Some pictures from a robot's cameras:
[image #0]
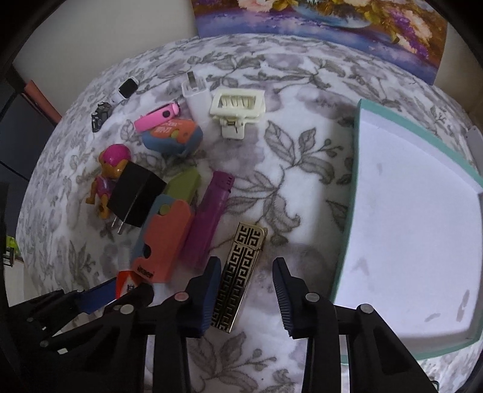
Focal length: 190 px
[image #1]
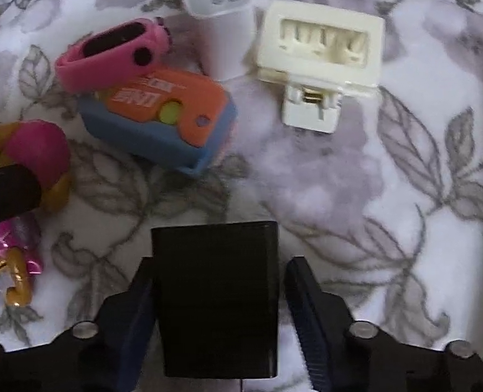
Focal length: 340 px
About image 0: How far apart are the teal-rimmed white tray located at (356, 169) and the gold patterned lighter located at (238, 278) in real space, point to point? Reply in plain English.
The distance is about 11.9 cm.
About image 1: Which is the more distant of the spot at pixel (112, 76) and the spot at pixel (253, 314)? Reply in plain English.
The spot at pixel (112, 76) is further.
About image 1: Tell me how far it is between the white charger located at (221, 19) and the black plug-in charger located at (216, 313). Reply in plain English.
About 10.6 cm, straight-line.
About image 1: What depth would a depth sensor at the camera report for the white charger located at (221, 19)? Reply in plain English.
Its depth is about 11.7 cm.
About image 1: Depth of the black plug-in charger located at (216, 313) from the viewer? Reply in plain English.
Estimated at 10.5 cm.
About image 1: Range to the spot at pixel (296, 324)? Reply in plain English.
About 10.3 cm from the camera.
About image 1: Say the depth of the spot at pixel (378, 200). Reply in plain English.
13.0 cm.
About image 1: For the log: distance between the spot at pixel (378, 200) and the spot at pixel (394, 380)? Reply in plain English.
Just about 8.1 cm.
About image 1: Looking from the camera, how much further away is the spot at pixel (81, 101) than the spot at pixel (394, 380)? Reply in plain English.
Around 7.8 cm, I think.
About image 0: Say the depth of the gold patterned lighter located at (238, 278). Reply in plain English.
The depth is 12.1 cm.
